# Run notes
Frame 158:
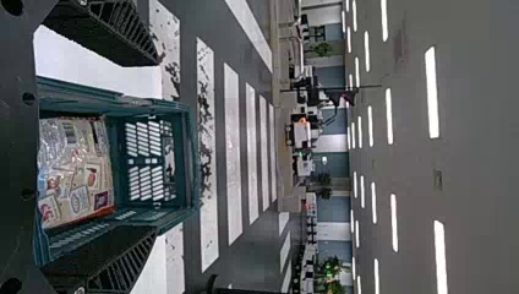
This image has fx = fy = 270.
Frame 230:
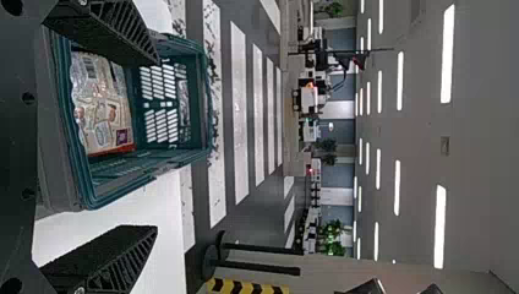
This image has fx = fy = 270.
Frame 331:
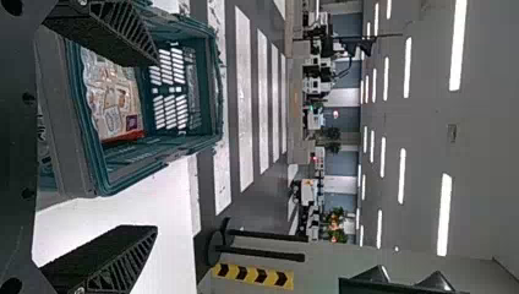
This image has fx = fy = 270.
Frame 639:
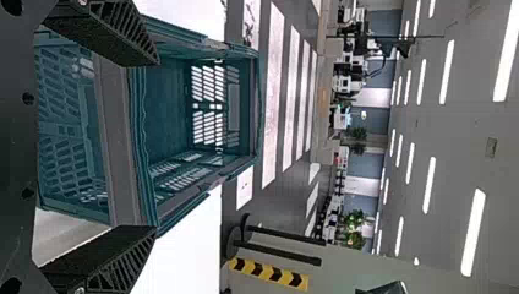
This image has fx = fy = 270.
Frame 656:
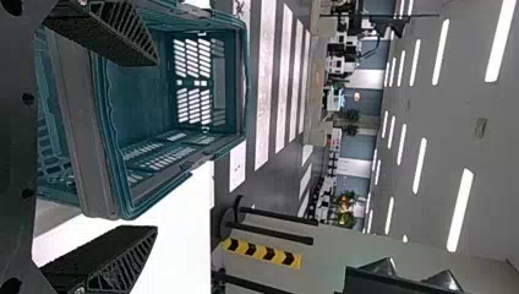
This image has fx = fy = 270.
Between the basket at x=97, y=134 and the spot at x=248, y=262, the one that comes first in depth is the basket at x=97, y=134.
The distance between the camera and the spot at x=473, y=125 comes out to 3.55 m.
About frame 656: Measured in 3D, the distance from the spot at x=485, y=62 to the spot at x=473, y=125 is 0.83 m.
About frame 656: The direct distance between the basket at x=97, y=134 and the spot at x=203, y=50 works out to 0.32 m.
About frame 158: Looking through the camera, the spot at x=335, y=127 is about 14.26 m away.
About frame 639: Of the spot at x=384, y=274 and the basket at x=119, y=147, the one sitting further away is the spot at x=384, y=274.
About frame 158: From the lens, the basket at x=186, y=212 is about 0.47 m away.
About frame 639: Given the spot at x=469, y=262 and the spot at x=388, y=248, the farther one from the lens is the spot at x=388, y=248.
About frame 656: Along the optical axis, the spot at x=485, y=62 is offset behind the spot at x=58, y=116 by 3.25 m.
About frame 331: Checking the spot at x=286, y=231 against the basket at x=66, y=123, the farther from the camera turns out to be the spot at x=286, y=231.
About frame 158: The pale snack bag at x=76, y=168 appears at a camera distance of 0.38 m.
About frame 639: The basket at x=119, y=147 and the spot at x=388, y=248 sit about 10.67 m from each other.
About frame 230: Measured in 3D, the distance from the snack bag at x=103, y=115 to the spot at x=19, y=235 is 0.33 m.
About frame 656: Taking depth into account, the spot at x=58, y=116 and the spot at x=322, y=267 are 2.59 m apart.
